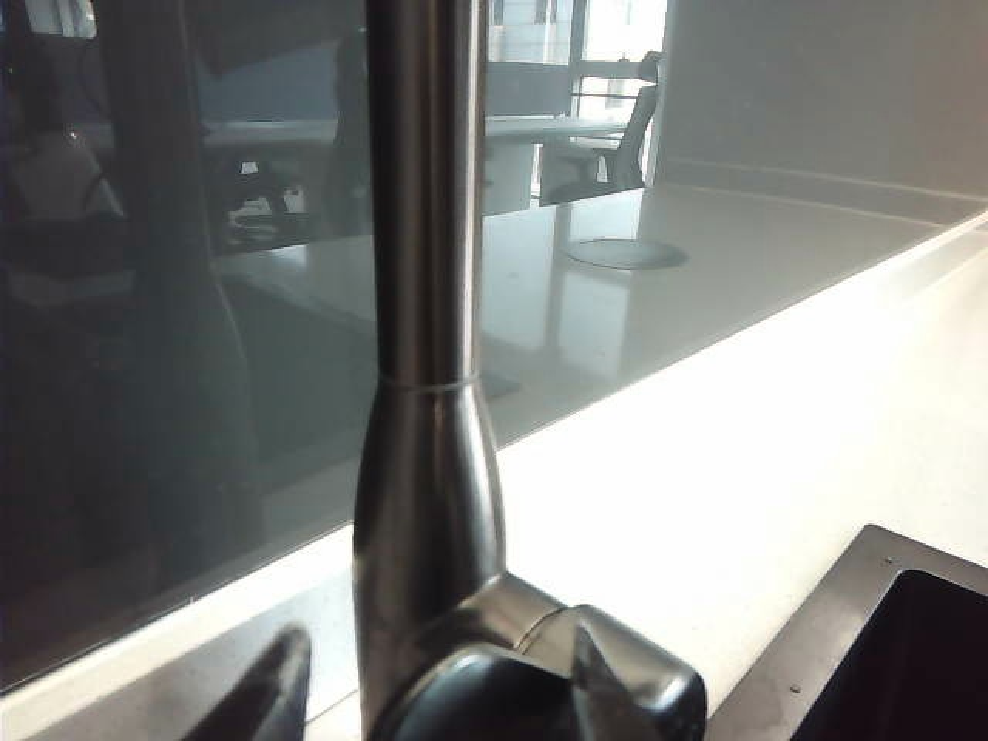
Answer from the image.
Input: How far must you still advance to be level with the faucet pipe at pixel (425, 309)?
1) 14 centimetres 2) 8 centimetres
Output: 2)
Input: How far ahead of your fingertips is the round cap at pixel (625, 252), counting only the way the gripper faces?
1) 17 centimetres 2) 27 centimetres 3) 44 centimetres
Output: 2)
Input: Tell me which way, left or right, the TCP should go for the round cap at pixel (625, 252).
1) right 2) left
Output: 1)
